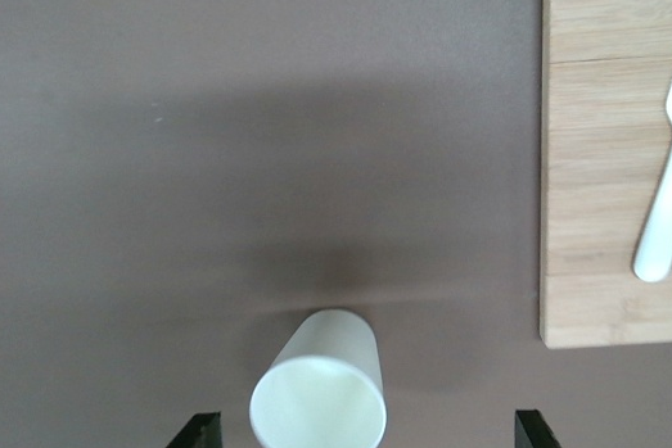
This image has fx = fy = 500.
Query: How far must I push the gripper forward so the fingertips line up with the wooden cutting board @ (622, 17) in centimetres?
Result: 13
Query: pointing at the wooden cutting board: required horizontal and vertical move
I need it in centimetres. Positive means left and up.
Result: [-14, 17]
Query: how much further does the gripper need to advance to be level with the cup
I need it in centimetres.
Result: 15
